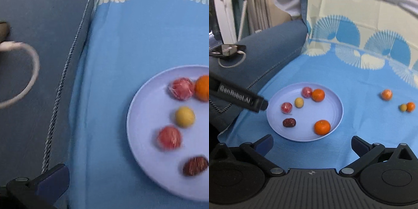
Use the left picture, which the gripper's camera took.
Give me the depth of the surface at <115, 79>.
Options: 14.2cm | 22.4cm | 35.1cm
35.1cm
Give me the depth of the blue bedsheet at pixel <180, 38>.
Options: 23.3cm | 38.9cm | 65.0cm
38.9cm
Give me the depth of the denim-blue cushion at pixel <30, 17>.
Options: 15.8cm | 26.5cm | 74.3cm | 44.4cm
26.5cm
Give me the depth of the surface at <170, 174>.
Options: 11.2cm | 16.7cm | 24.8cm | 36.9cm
24.8cm
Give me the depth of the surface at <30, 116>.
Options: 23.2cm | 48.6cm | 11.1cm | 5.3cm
23.2cm
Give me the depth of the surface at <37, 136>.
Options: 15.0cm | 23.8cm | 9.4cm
23.8cm
